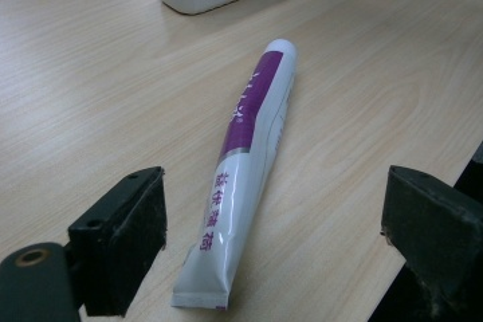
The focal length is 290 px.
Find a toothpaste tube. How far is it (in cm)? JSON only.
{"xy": [201, 290], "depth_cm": 11.8}
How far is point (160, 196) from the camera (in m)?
0.091
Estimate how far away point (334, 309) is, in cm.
13.1
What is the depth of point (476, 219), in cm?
6.2
